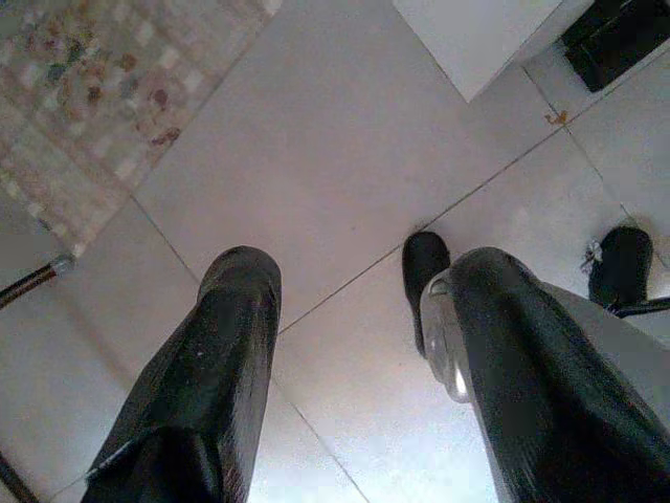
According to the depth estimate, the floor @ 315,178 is 61.5 centimetres from the camera.
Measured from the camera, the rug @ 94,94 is 63.5 centimetres away.
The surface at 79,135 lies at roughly 64.8 centimetres from the camera.
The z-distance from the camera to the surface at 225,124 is 62.1 centimetres.
